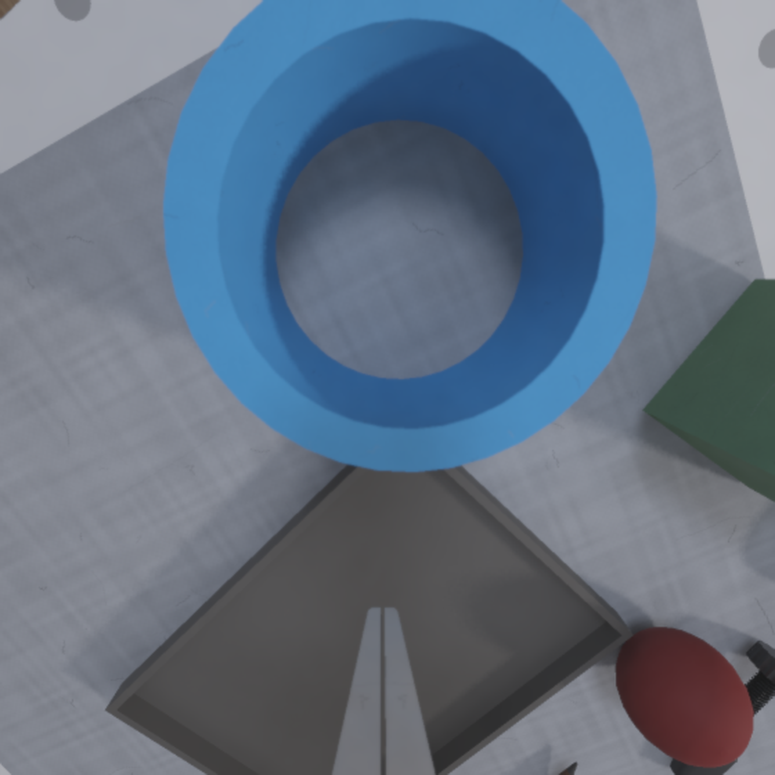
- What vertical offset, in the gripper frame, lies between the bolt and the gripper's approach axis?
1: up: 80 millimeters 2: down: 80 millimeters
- 2
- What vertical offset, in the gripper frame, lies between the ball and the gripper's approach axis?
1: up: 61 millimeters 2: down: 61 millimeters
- 2
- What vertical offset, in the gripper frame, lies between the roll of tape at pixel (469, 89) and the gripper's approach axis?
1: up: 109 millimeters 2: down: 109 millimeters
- 1
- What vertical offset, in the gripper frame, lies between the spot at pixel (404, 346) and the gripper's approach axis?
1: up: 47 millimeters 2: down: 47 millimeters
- 1
